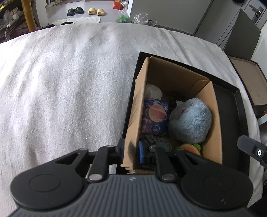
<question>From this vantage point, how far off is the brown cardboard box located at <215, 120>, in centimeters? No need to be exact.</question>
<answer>18</answer>
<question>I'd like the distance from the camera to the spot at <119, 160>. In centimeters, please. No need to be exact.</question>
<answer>10</answer>
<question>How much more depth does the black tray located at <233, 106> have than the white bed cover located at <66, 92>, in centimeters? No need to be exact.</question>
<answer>7</answer>
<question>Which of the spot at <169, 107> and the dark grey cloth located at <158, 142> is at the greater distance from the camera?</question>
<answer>spot at <169, 107></answer>
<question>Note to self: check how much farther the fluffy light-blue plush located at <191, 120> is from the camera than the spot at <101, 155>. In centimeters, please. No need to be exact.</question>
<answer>9</answer>
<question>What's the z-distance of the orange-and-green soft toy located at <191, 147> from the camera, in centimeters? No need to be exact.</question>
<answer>19</answer>
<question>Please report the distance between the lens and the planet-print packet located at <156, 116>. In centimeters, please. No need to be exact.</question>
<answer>22</answer>
